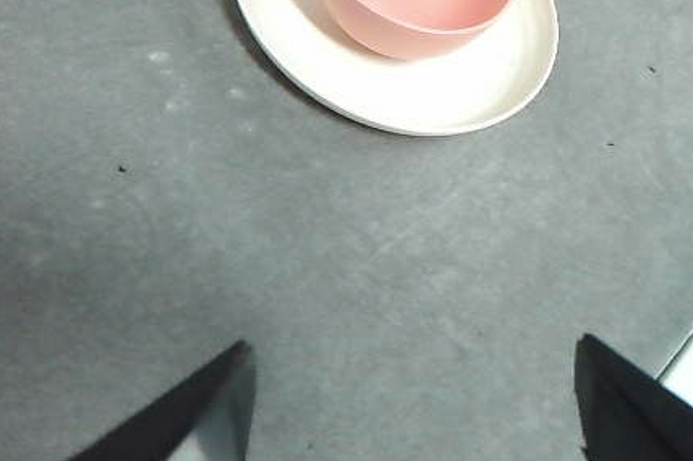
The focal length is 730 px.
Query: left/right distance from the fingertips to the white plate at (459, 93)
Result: 0.023 metres right.
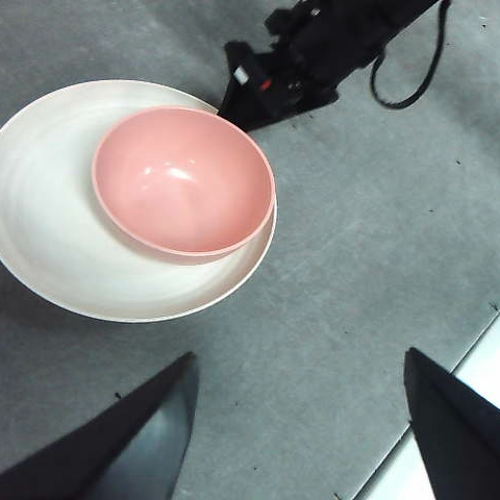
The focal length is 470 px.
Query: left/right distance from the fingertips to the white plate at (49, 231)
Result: 0.167 metres left.
